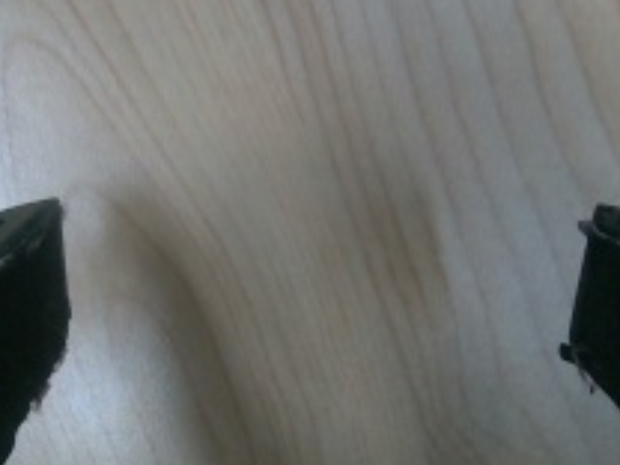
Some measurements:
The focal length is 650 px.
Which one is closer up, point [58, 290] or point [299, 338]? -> point [58, 290]
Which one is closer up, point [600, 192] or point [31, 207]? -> point [31, 207]
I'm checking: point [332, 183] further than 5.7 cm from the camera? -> yes
